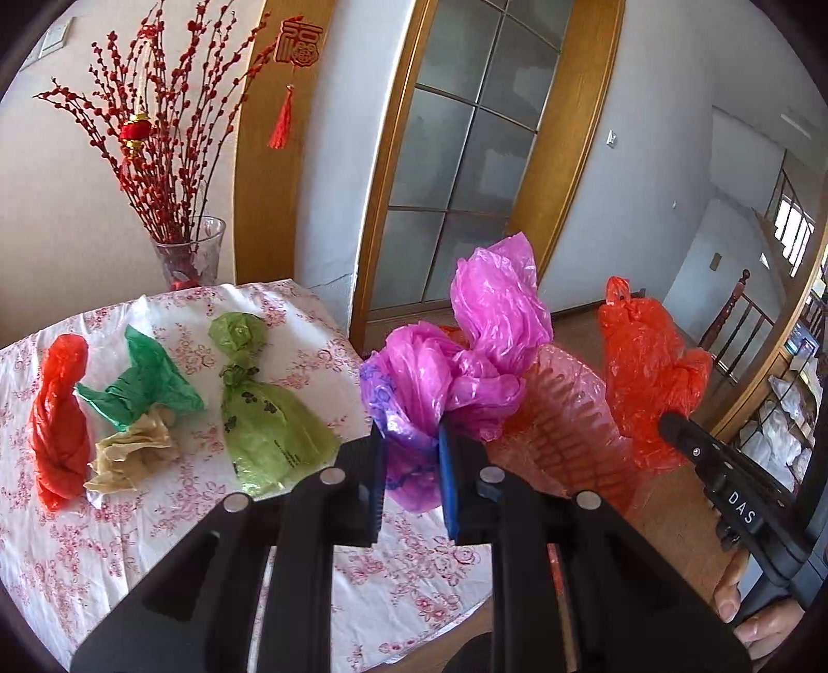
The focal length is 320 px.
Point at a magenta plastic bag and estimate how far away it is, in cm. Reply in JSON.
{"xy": [424, 377], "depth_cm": 11.2}
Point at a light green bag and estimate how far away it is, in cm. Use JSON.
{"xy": [277, 440], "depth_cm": 20.7}
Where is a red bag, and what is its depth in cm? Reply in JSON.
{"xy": [651, 375], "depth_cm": 16.4}
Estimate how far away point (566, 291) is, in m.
1.874
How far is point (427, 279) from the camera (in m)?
1.593
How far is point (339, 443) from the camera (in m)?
0.239
